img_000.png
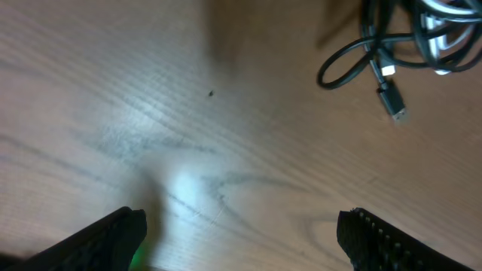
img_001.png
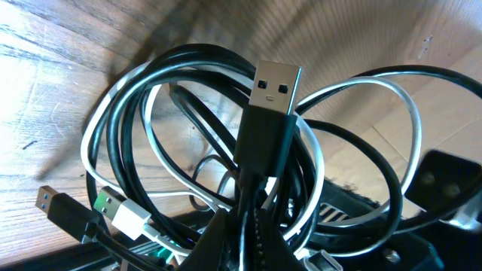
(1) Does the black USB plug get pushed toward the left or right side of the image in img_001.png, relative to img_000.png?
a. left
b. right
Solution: a.
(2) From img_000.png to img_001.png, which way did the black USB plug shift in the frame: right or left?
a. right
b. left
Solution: b.
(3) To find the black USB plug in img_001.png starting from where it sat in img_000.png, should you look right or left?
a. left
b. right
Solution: a.
